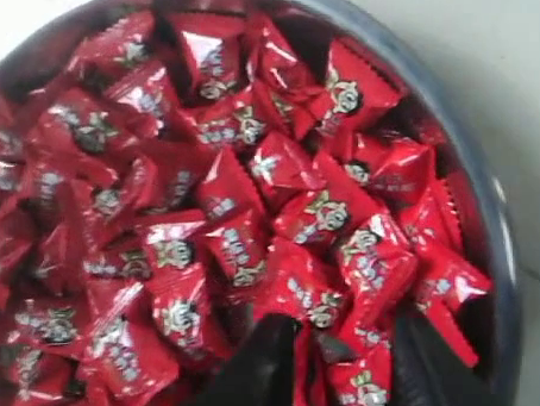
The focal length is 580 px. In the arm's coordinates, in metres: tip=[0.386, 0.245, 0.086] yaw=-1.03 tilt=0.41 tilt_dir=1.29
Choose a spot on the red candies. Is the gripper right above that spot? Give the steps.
Red candies: pixel (206, 235)
Spot straight below the gripper: (403, 282)
Offset right in the picture ≈ -0.074 m
Offset up in the picture ≈ 0.011 m
Picture right, in the arm's axes = (cos(yaw), sin(yaw)) = (cos(-1.03), sin(-1.03)) = (0.515, -0.857)
Picture up, in the arm's axes = (-sin(yaw), cos(yaw)) = (0.857, 0.515)
Move = offset right × picture right + offset up × picture up = -0.074 × (0.515, -0.857) + 0.011 × (0.857, 0.515) = (-0.029, 0.069) m
Target = tip + move = (0.386, 0.245) + (-0.029, 0.069) = (0.357, 0.314) m
Length of the move = √((-0.029)² + 0.069²) = 0.075 m
Lined up (within 0.02 m)? 0.075 ≥ 0.02, so no
